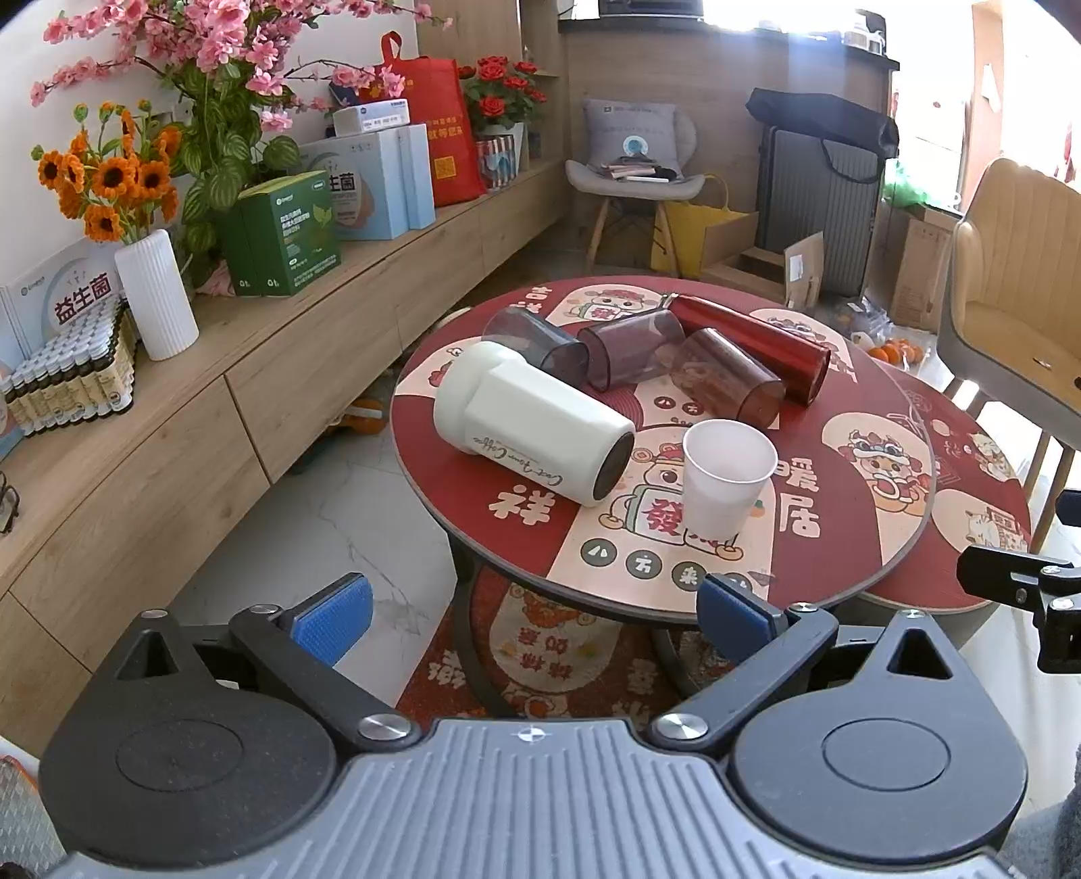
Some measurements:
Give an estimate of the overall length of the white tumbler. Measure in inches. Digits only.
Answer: 5.8
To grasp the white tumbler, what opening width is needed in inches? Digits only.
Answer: 2.9
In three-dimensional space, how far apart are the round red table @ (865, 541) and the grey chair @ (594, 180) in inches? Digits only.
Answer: 57.8
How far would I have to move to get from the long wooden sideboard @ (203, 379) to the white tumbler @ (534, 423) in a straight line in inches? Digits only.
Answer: 20.6
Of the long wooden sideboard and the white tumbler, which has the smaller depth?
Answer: white tumbler
